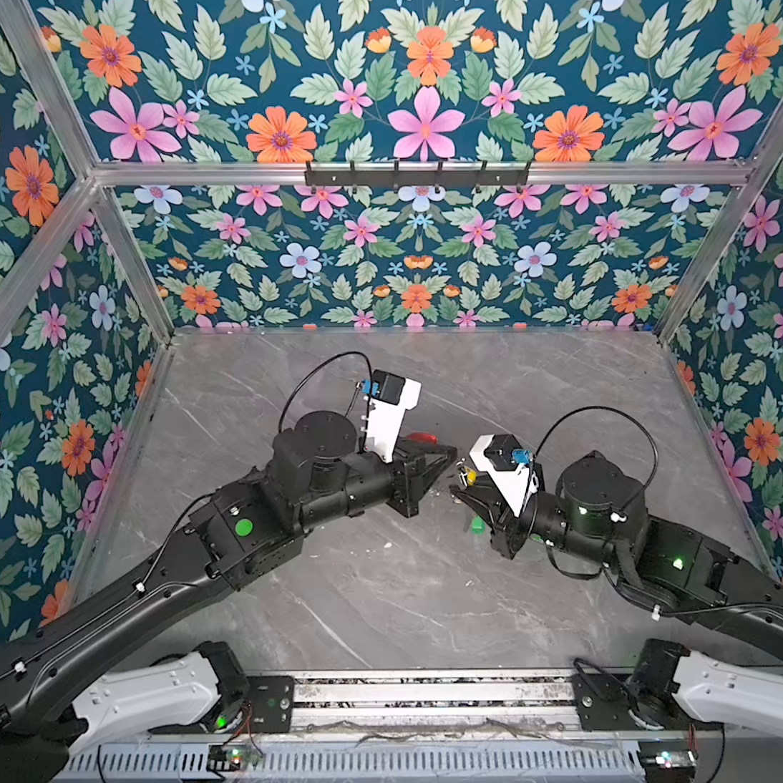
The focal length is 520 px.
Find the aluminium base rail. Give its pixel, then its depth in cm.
(509, 703), 76.9 cm
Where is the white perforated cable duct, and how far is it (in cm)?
(141, 760), 71.9 cm
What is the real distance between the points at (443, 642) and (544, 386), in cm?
56.4
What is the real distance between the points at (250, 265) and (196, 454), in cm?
41.2
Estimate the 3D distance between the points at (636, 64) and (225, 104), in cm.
66.0
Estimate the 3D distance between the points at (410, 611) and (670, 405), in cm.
68.9
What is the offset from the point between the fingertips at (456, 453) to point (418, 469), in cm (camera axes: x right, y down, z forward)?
-4.9, 0.5, -8.4
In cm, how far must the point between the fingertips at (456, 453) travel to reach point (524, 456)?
9.7
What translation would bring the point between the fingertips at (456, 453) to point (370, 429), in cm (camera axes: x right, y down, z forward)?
-9.9, -3.5, -7.0
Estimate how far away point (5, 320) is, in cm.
72.7
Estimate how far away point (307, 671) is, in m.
0.79
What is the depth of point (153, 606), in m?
0.43
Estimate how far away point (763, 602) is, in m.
0.47
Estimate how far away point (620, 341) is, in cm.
122.0
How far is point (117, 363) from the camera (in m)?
1.10
